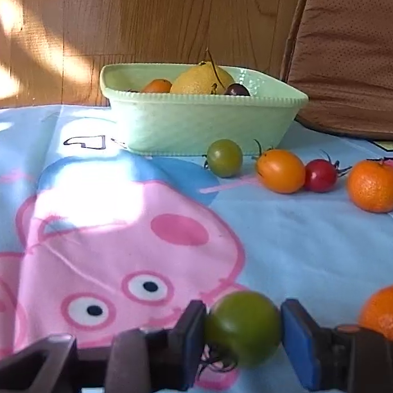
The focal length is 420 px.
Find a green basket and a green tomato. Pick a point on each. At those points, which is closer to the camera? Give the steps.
Green basket: at (203, 114), depth ≈ 31.5 cm
Green tomato: at (243, 327), depth ≈ 14.0 cm
Compare the depths: 14.0 < 31.5
Closer to the camera: green tomato
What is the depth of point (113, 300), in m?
0.184
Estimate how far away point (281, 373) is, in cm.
16.2
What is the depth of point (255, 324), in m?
0.141
